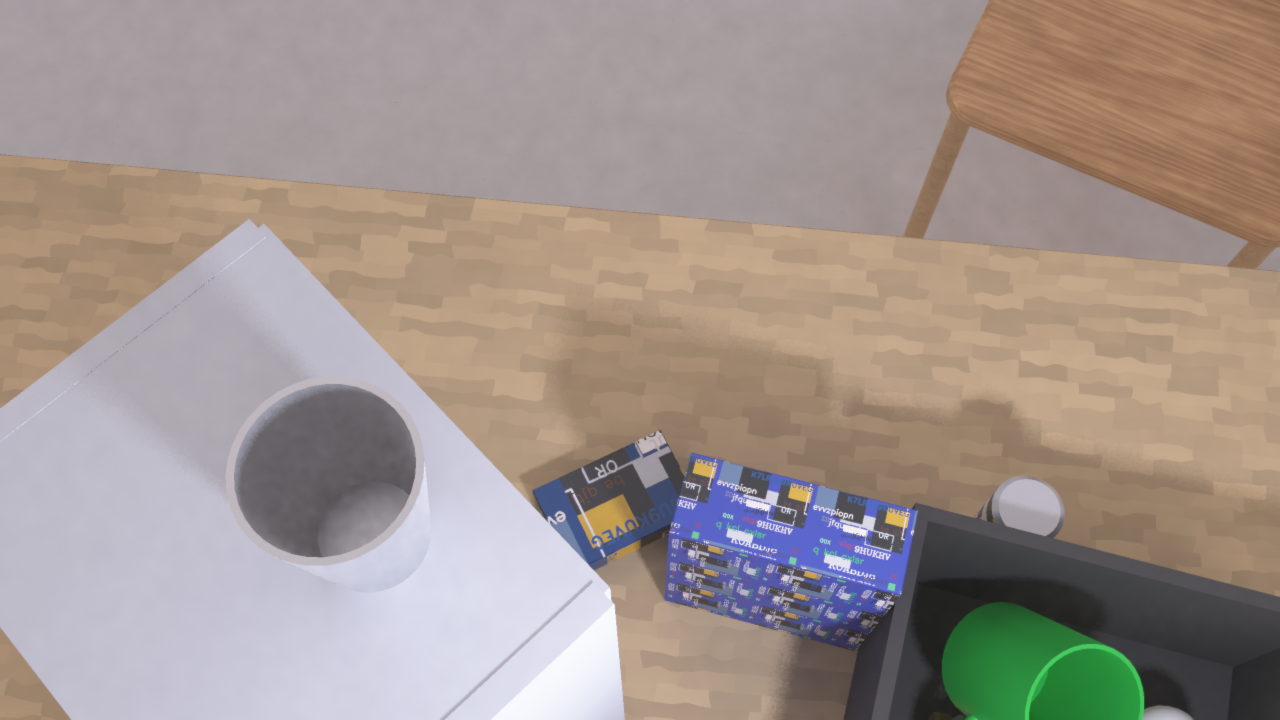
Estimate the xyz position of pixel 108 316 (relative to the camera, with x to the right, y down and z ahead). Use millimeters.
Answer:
(-469, -38, 1192)

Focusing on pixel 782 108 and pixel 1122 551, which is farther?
pixel 782 108

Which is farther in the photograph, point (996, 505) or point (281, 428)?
point (996, 505)

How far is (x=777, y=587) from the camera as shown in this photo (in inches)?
37.65

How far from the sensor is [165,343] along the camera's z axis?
599 millimetres

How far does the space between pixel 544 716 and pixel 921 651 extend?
0.53 m

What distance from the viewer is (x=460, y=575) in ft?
1.83

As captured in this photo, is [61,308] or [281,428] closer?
[281,428]

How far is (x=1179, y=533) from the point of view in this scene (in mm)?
1116

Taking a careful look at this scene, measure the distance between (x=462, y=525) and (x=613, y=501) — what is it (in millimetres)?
534

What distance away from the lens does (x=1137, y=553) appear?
1.11 metres

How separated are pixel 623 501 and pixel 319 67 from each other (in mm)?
1320

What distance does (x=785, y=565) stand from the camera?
89.6cm

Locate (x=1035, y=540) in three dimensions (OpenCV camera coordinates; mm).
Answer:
(275, 126, 939)

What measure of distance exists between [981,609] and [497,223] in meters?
0.54

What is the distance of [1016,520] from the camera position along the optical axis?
38.66 inches

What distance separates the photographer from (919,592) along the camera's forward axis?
1094 mm
